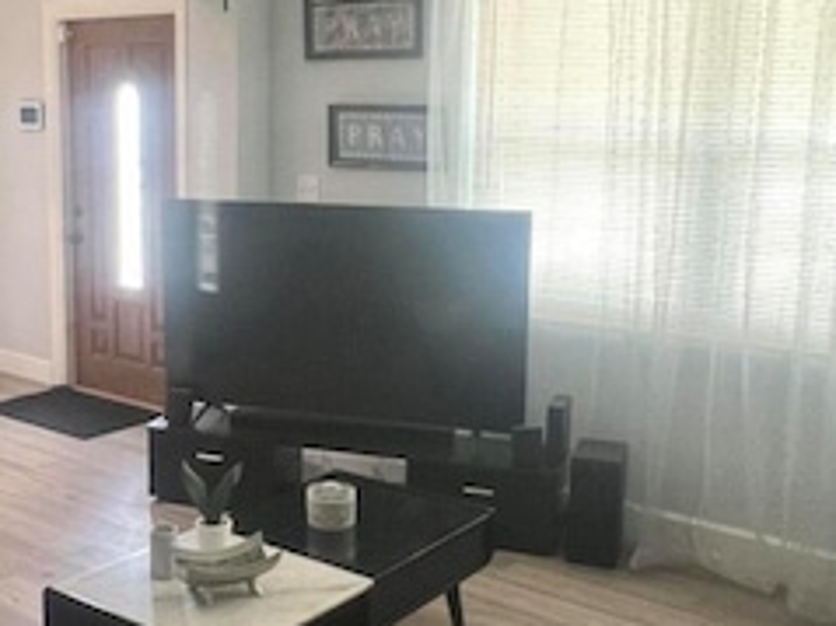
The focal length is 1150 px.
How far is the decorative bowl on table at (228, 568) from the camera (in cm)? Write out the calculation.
Endpoints: (174, 561), (282, 559)
Actual size ≈ 26.6 cm
Apparent size = sqrt((282 - 174)^2 + (561 - 559)^2) = 108 px
Depth = focal length * actual size / apparent size = 1150 * 26.6 / 108 = 283.2 cm
